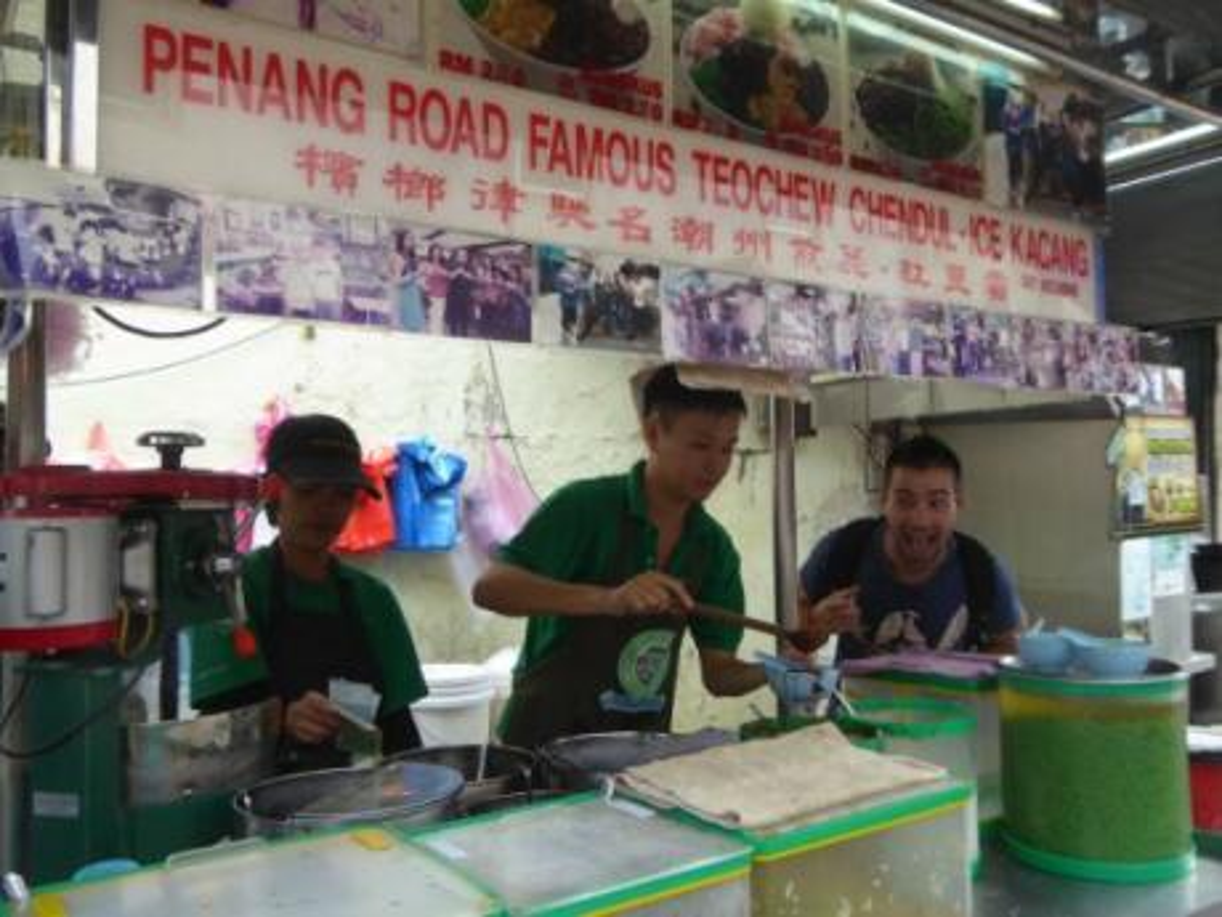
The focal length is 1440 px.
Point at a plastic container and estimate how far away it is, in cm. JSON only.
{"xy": [282, 883], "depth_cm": 157.0}
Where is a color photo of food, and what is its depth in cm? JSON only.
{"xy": [915, 107], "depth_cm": 279.1}
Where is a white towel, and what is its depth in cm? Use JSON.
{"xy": [777, 780], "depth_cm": 183.2}
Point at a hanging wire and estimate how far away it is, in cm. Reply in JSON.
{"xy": [508, 423], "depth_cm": 478.5}
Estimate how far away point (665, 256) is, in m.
2.38
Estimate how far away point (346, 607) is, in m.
2.60
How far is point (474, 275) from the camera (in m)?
2.12
